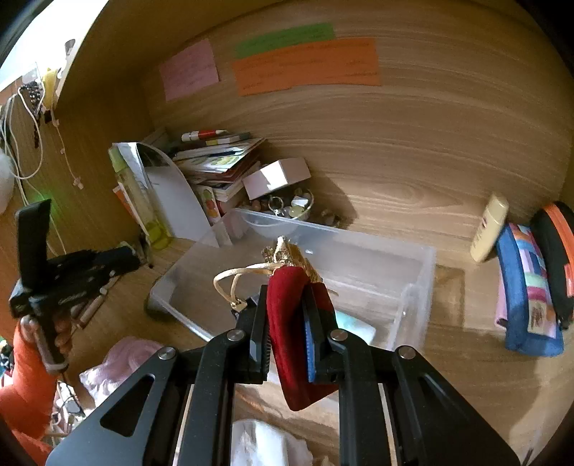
- Next: the soft red velvet pouch at [290, 322] or point [155, 262], which is closer to the camera?
- the soft red velvet pouch at [290, 322]
- Does point [146, 183] sit beyond the 29 centimeters mark from the camera? Return a boolean.
- false
- Depth estimate for point [390, 297], please. [cm]
- roughly 22.9 centimeters
- What's the depth of point [98, 180] in this frame (cm)?
- roughly 30.7 centimeters
- how far between the soft red velvet pouch at [290, 322] and point [390, 297]
[cm]
- roughly 18.6 centimeters
- does point [302, 359] exceed 3 centimeters in distance from the camera
Return a boolean.
- true
- If you stretched a string from point [302, 359] straight to point [304, 321], how long would it be (cm)?
- roughly 1.7 centimeters
- Quick one: depth of point [304, 321] (cm)?
- roughly 8.9 centimeters
